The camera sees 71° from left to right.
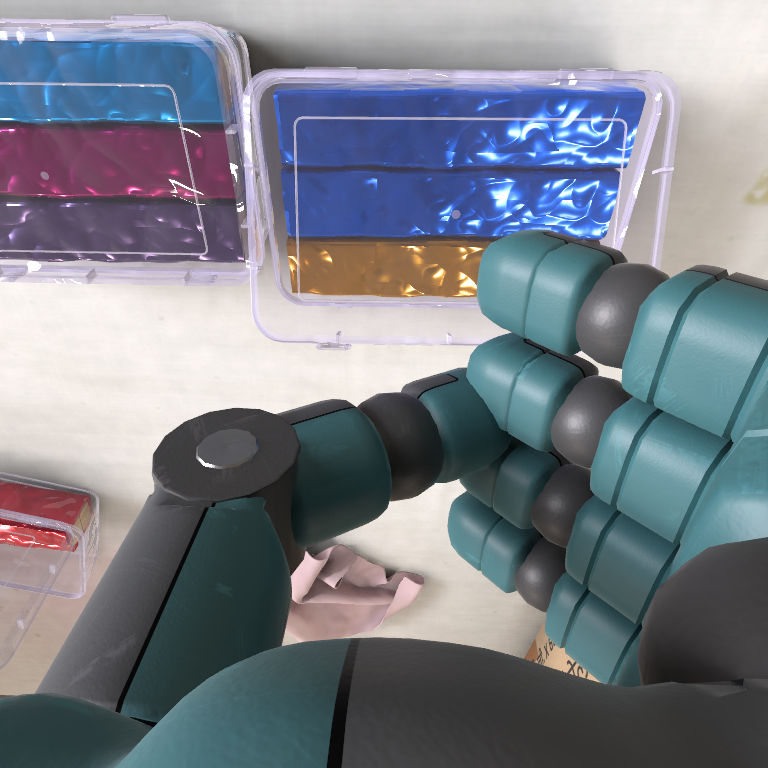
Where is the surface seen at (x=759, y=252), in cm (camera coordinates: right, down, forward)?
(21.0, -7.4, 30.1)

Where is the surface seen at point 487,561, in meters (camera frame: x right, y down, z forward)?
(0.032, 0.055, 0.166)

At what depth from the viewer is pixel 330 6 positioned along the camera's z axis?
0.777 feet

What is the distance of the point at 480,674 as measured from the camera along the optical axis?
1.39 inches

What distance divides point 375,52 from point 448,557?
40.1cm

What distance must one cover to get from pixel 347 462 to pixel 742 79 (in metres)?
0.269

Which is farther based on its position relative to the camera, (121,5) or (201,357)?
(201,357)

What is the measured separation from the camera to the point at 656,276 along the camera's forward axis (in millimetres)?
107

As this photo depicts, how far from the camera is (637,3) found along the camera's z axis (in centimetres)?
23.3

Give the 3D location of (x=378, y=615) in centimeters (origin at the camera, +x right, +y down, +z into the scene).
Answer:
(-0.6, 23.9, 55.5)

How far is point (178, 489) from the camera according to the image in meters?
0.107

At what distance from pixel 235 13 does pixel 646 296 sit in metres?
0.231

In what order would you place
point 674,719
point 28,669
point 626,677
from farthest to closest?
point 28,669 → point 626,677 → point 674,719

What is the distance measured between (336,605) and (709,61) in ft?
1.702

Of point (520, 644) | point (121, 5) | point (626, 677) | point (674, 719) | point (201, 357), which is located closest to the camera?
point (674, 719)

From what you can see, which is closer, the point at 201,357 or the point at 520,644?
the point at 201,357

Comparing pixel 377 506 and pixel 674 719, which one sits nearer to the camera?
pixel 674 719

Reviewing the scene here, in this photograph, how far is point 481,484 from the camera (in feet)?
0.508

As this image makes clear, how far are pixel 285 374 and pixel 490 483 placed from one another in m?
0.237

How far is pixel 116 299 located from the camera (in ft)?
1.090

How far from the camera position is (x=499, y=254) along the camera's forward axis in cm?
12.3

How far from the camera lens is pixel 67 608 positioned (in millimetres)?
568

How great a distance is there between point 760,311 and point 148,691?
4.34 inches
